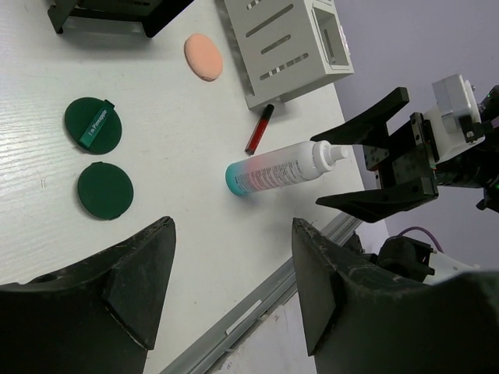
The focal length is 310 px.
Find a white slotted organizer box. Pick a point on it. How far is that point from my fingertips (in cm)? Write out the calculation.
Where the fingertips would meet: pixel (232, 224), depth ~ 14.9 cm
White slotted organizer box: pixel (291, 42), depth ~ 39.3 cm
Forward = object depth - fingertip depth = 39.3 - 14.9 = 24.4 cm
Right of the fingertips ~ 6.8 cm
Down from the fingertips ~ -20.7 cm
Total distance = sqrt(forward**2 + right**2 + down**2) = sqrt(24.4**2 + 6.8**2 + (-20.7)**2) = 32.7 cm
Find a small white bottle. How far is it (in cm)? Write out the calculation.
Pixel: (300, 163)
Edges: (281, 149), (292, 184)
Apparent span = sqrt((292 - 281)**2 + (184 - 149)**2) = 37 px
True span ~ 4.2 cm
Depth = focal length * true span / apparent span = 310 * 4.2 / 37 = 35.2 cm
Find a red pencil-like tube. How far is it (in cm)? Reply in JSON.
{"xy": [262, 124], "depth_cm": 46.6}
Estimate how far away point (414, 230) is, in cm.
77.3
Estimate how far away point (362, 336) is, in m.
0.06
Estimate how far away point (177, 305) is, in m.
0.32
